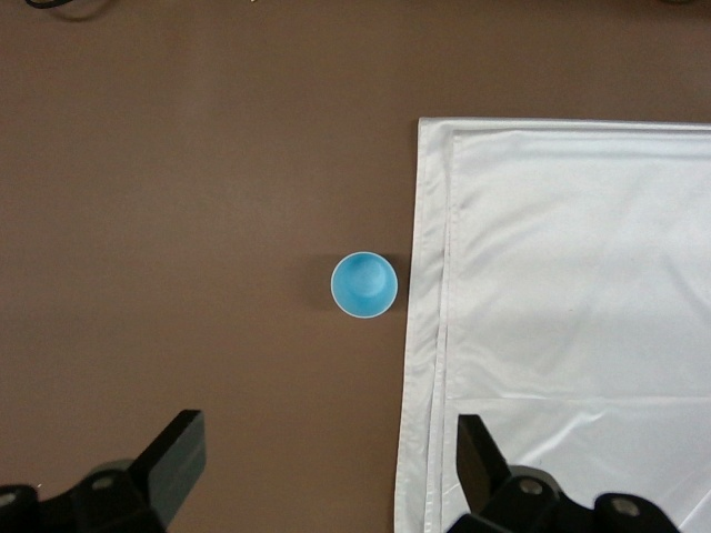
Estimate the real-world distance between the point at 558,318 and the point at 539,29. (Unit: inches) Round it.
approx 15 inches

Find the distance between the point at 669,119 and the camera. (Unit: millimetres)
About 539 millimetres.

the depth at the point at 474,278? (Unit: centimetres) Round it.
About 57 centimetres from the camera.

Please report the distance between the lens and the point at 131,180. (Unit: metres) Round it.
Estimated at 0.58 metres.

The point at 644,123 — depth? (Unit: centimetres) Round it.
That's 54 centimetres.

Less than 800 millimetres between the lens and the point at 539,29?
yes

